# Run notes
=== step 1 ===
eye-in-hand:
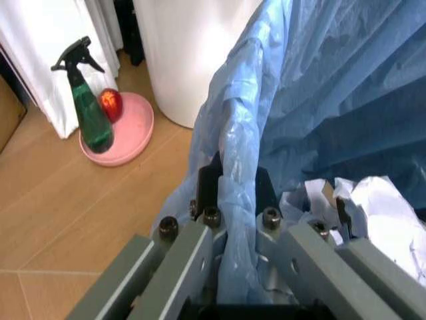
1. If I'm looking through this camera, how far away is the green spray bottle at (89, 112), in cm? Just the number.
54.9
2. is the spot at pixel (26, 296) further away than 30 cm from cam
Yes
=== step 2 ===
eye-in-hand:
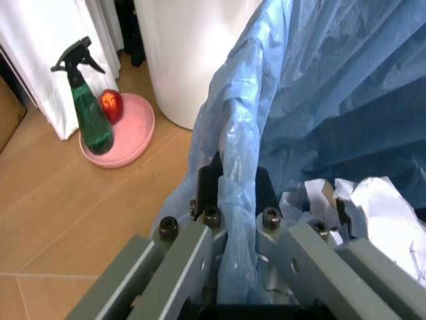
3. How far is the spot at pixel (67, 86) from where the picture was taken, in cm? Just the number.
57.2
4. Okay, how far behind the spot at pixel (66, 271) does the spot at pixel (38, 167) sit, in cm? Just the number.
11.8
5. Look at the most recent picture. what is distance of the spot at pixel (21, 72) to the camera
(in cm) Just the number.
50.1
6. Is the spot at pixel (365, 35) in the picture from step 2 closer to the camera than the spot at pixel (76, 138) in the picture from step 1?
Yes
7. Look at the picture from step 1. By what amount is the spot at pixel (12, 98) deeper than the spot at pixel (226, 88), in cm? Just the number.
51.4
